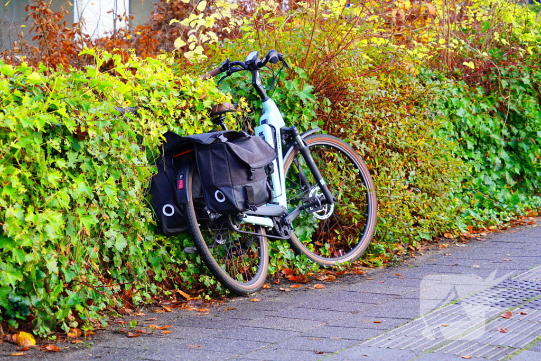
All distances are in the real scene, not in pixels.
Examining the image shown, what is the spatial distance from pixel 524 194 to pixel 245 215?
677 cm

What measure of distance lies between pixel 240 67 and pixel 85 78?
198cm

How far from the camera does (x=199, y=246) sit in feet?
23.1

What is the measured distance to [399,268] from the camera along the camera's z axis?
358 inches

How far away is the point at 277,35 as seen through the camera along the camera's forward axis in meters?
9.28

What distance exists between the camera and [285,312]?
6.96 m

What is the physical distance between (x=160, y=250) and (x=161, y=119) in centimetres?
79

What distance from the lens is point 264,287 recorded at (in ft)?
26.5

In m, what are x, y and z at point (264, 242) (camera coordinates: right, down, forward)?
(-0.04, 0.42, 8.09)

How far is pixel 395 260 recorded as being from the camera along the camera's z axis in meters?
9.52

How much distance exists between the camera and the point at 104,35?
18.2 meters

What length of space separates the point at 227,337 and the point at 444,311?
1400 mm

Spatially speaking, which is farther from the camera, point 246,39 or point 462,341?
point 246,39

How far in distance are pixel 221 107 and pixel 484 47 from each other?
665 centimetres

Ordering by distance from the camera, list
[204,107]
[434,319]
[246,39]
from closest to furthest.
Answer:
[434,319] < [204,107] < [246,39]

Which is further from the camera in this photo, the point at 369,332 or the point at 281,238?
the point at 281,238

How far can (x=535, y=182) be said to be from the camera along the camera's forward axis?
543 inches

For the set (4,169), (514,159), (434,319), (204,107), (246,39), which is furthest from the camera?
(514,159)

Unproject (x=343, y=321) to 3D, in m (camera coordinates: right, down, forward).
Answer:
(0.40, 0.77, 6.61)

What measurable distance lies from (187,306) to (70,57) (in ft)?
23.7

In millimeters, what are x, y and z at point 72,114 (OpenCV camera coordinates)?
(-972, -321, 5898)

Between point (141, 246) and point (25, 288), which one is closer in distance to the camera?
point (25, 288)

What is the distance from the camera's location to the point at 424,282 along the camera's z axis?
8.17 meters
